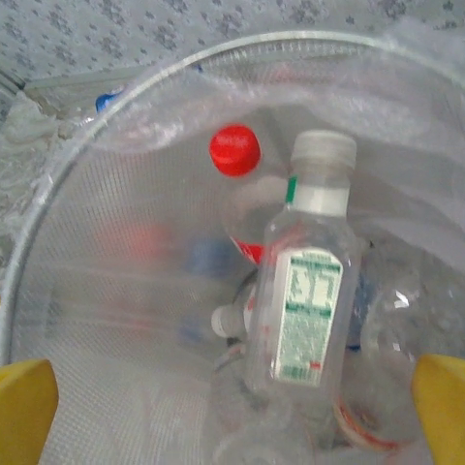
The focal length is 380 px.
1. Which lies nearer to the arm's fingertips, the liner bag seen at <462, 145> or the bin seen at <66, 185>? Answer in a sentence.
The jaws are nearer to one of the liner bag seen at <462, 145> and the bin seen at <66, 185>, namely the liner bag.
2. Please estimate how far the white-capped bottle seen at <307, 292> lies ahead of the gripper tips along its pointing axis. A rough figure will do. Answer in a sentence.
In the pointing direction, the distance still to close between the jaws and the white-capped bottle seen at <307, 292> is 4 inches.
3. Which way is the white-capped bottle seen at <307, 292> from the gripper, left or right? Answer in a sentence.
Relative to the gripper, the white-capped bottle seen at <307, 292> is on the right.
